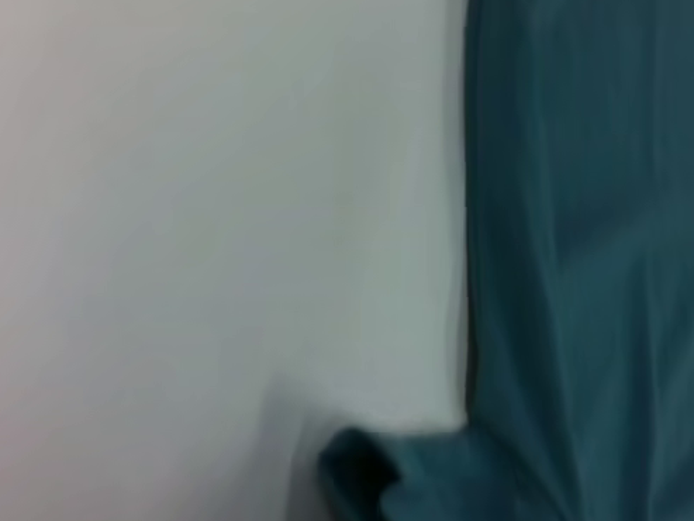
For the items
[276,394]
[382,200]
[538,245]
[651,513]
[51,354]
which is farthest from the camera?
[651,513]

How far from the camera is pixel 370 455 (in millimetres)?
228

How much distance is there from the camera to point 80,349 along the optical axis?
0.17 metres

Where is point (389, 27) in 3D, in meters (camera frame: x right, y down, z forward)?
(0.013, -0.073, 0.271)

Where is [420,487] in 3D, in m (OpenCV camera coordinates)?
(0.020, 0.063, 0.237)

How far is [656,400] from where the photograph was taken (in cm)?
37.4

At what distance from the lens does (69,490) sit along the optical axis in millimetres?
157

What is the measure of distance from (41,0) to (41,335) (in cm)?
6.8

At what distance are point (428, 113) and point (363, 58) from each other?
0.110 ft

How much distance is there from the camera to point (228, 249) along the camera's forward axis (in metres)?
0.20

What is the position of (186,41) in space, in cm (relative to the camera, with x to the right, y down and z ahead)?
(-3.8, -5.1, 20.2)

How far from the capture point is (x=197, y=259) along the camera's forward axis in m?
0.19

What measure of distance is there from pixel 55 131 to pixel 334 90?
93 mm

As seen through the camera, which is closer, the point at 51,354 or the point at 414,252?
the point at 51,354

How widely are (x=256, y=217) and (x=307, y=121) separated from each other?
0.04 m

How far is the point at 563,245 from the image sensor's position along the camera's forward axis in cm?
33.9

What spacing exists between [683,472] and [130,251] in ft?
0.99

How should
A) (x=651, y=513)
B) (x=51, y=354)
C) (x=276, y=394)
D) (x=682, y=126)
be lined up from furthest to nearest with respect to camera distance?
1. (x=682, y=126)
2. (x=651, y=513)
3. (x=276, y=394)
4. (x=51, y=354)

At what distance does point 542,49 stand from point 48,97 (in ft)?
0.78

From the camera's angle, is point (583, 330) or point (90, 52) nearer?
point (90, 52)

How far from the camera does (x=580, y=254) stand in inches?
13.79

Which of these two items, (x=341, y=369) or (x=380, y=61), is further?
(x=380, y=61)

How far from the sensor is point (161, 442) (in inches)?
6.91
